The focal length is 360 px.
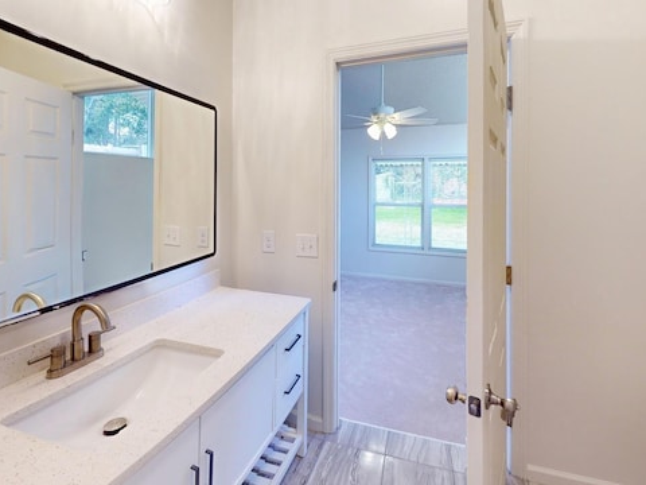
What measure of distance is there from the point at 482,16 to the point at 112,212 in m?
1.32

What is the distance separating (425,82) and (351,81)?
932mm

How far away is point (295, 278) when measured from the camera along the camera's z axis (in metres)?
2.05

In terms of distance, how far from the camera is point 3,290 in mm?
961

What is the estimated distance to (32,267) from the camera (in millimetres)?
1050

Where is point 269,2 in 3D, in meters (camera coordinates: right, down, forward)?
(-0.31, -1.36, 2.01)

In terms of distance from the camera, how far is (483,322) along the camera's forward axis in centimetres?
82

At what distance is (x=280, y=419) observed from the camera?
150 cm

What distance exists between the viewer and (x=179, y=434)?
2.85 ft

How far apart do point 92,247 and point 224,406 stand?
713mm

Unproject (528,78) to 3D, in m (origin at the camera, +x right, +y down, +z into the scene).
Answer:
(0.91, -0.73, 1.60)

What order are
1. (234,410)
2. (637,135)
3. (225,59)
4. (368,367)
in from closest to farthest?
1. (234,410)
2. (637,135)
3. (225,59)
4. (368,367)

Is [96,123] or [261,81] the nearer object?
[96,123]

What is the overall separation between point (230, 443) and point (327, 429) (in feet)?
3.45

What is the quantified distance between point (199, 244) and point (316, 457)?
4.14 ft

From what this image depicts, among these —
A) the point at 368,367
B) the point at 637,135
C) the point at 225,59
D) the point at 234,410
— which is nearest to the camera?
the point at 234,410

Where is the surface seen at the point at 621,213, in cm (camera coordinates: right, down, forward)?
(127, -12, 154)

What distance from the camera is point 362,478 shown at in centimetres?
172

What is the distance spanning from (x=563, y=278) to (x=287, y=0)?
2006 mm

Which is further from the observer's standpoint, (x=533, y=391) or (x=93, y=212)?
(x=533, y=391)

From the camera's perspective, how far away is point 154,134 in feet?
4.98

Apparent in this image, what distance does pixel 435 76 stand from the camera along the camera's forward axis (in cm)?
426
